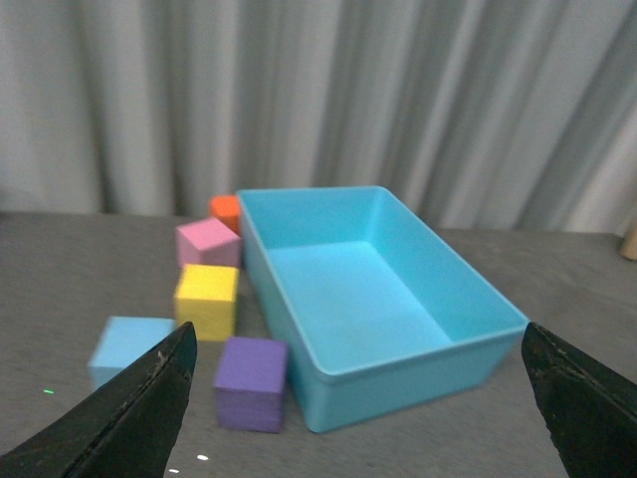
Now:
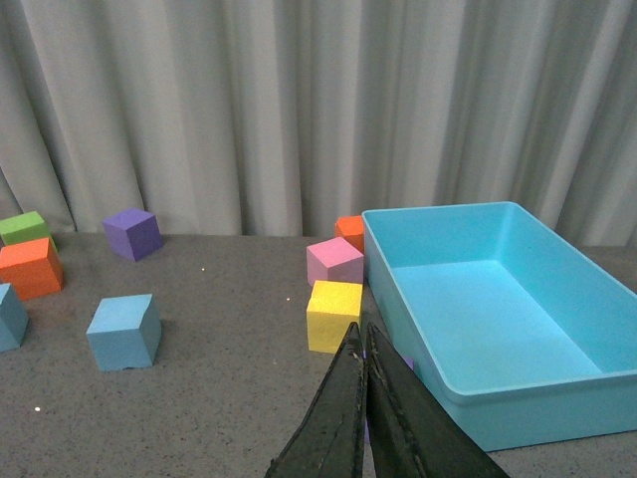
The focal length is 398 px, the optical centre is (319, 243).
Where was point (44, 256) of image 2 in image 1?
out of view
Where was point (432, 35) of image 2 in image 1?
[311, 14]
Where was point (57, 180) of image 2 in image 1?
out of view
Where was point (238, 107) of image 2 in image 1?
[93, 65]
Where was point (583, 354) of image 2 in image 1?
[437, 325]
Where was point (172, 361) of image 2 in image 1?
[6, 365]
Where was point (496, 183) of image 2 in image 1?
[368, 168]
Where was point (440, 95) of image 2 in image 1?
[317, 77]
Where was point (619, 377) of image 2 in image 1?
[463, 345]
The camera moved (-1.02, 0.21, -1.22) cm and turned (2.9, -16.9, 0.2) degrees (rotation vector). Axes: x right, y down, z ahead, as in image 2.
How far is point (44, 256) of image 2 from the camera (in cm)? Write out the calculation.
Match in image 1: out of view, so can't triangulate
Depth by eye ≈ 55.8 cm
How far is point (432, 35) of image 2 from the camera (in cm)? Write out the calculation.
Match in image 1: (311, 14)
Lens distortion: small
Corrected for the turn = (311, 14) rotated by (-2.9, 16.9, -0.2) degrees = (429, 32)
Parallax in x = 429 − 432 = -3 px, too small to triangulate
Depth by eye ≈ 56.3 cm
